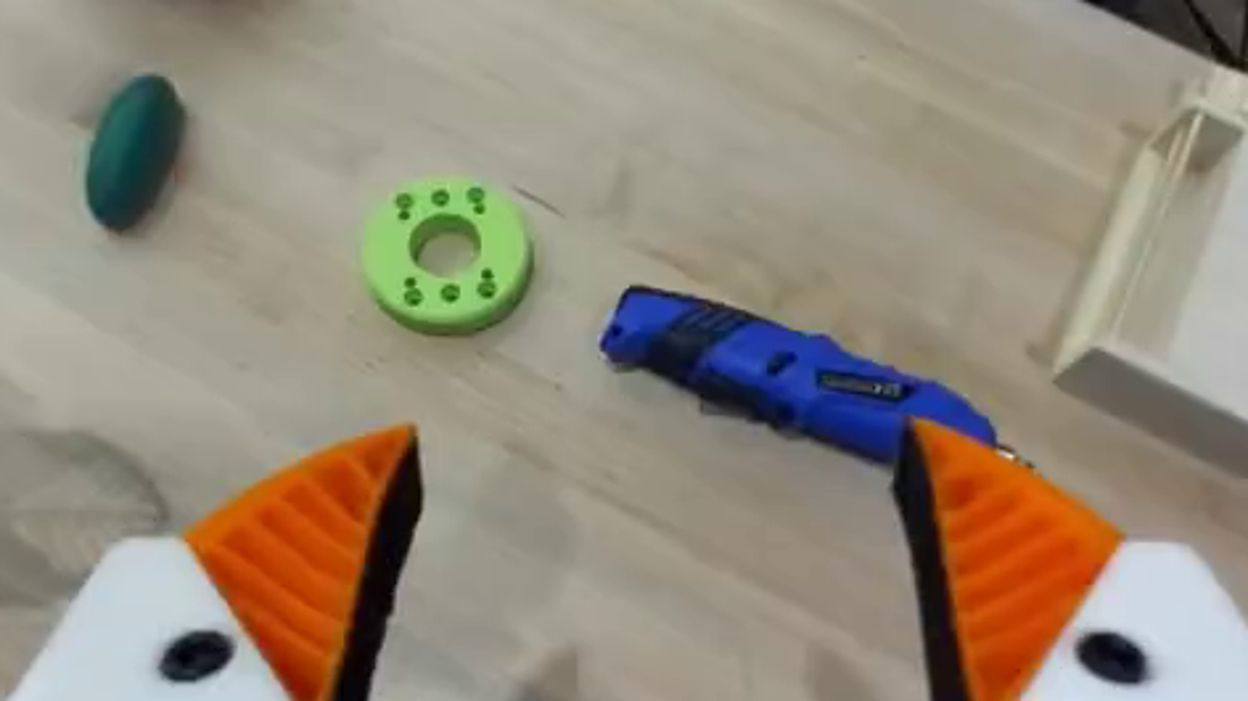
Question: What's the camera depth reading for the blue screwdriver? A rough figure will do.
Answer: The z-distance from the camera to the blue screwdriver is 48 centimetres.

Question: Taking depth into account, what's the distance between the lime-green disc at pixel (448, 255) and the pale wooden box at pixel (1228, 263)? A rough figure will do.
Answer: distance from the lime-green disc to the pale wooden box is roughly 42 centimetres

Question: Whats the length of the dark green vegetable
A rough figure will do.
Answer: The real-world length of the dark green vegetable comes to approximately 9 centimetres.

